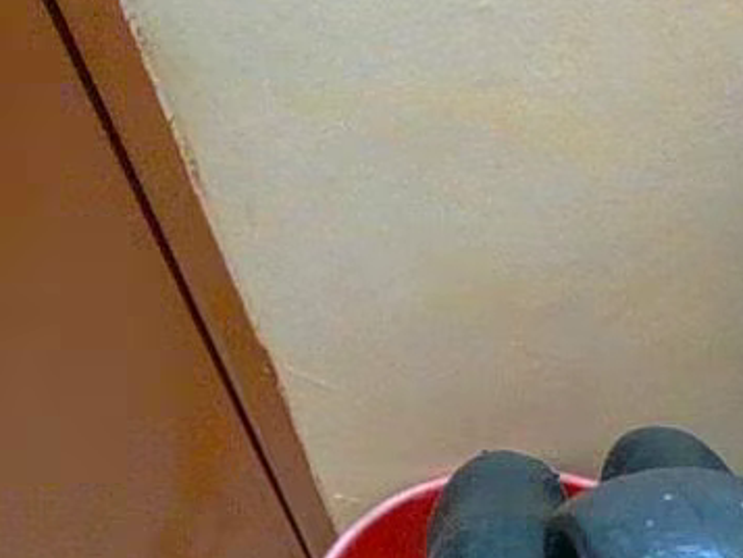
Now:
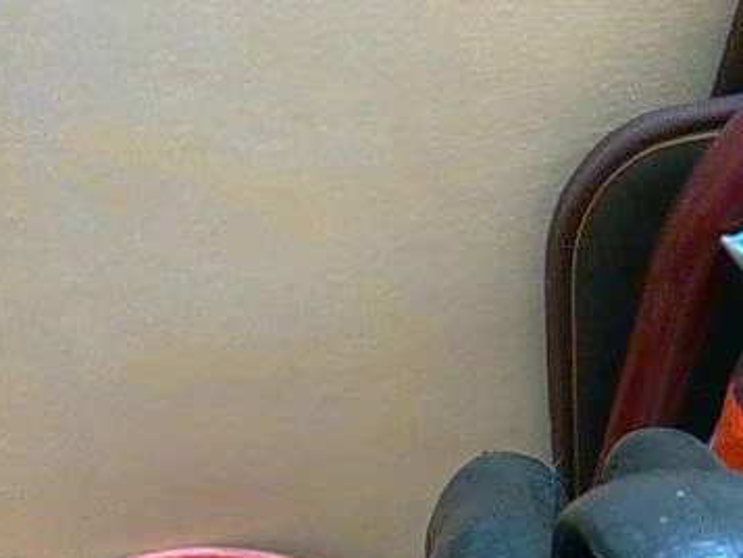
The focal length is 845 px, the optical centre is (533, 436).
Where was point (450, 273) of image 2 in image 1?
[726, 179]
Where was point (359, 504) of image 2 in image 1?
[637, 421]
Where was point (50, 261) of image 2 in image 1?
[363, 210]
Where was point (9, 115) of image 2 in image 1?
[327, 80]
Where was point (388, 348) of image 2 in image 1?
[664, 263]
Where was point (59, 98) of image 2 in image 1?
[366, 57]
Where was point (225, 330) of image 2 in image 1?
[513, 259]
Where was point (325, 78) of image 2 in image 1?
out of view
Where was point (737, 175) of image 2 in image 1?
out of view
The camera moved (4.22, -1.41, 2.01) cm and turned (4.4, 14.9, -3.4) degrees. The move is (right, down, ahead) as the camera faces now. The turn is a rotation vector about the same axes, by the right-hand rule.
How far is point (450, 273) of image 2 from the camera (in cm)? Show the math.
In image 1: (726, 179)
Lens distortion: small
With the camera's turn undone = (726, 179) rotated by (-4.4, -14.9, 3.4) degrees = (514, 259)
Disparity in x = 514 - 450 = 64 px
Pixels from centre = 514 - 533 = -19 px
Depth = (focal length * move right - pixels from centre * move ahead) / disparity = (845 * 4.22 - (-19) * 2.01) / 64 = (3565.9 - (-38.19)) / 64 = 3604.09 / 64 = 56.3 cm
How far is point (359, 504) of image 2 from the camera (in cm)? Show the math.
In image 1: (637, 421)
Lens distortion: small
With the camera's turn undone = (637, 421) rotated by (-4.4, -14.9, 3.4) degrees = (415, 486)
Disparity in x = 415 - 359 = 56 px
Pixels from centre = 415 - 533 = -118 px
Depth = (focal length * move right - pixels from centre * move ahead) / disparity = (845 * 4.22 - (-118) * 2.01) / 56 = (3565.9 - (-237.18)) / 56 = 3803.08 / 56 = 67.9 cm
